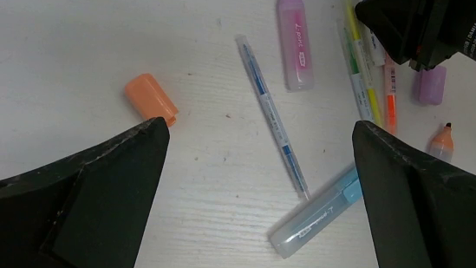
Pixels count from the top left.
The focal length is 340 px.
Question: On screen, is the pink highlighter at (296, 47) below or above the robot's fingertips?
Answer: above

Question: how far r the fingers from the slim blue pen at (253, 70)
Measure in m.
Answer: 0.151

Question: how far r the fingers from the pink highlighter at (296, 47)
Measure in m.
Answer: 0.162

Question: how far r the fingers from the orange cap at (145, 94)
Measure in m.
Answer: 0.140

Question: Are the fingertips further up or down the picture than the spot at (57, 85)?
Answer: down

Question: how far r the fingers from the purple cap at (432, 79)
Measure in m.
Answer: 0.254

